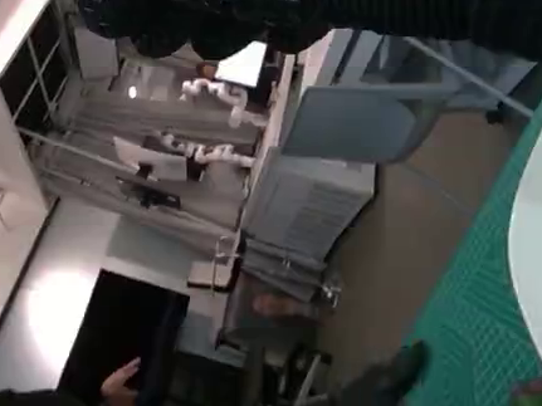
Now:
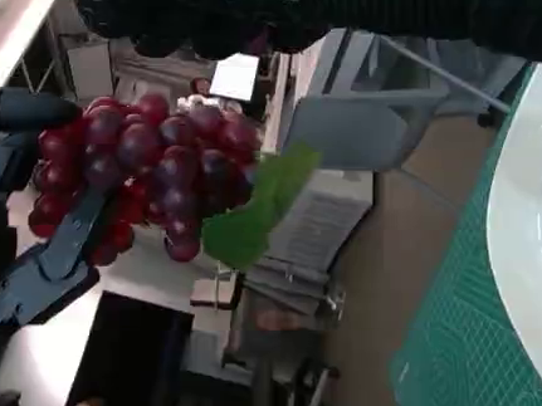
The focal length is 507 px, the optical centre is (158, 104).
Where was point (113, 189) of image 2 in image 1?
moved
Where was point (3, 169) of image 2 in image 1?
moved
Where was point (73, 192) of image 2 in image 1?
moved
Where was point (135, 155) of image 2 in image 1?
moved
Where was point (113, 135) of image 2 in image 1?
moved
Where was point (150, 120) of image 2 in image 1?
moved
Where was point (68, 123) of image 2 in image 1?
moved
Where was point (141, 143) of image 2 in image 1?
moved
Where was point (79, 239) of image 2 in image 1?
moved
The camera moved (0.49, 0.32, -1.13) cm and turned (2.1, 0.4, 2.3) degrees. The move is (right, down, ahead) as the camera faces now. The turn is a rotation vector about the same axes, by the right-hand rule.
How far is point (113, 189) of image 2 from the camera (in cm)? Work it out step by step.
Same point in image 1: it moved, so can't triangulate
Depth: about 19.4 cm
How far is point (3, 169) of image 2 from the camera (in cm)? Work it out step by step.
Same point in image 1: it moved, so can't triangulate
Depth: about 21.2 cm
